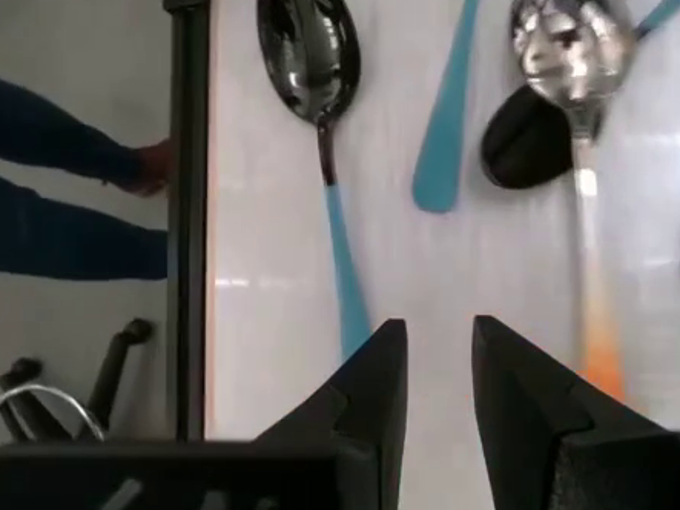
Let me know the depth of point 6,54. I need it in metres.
1.39 m
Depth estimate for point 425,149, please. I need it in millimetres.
199 mm
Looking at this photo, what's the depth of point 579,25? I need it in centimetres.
17 cm
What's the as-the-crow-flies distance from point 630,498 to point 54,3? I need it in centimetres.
165 cm
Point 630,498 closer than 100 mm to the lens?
yes
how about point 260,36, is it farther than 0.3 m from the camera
no
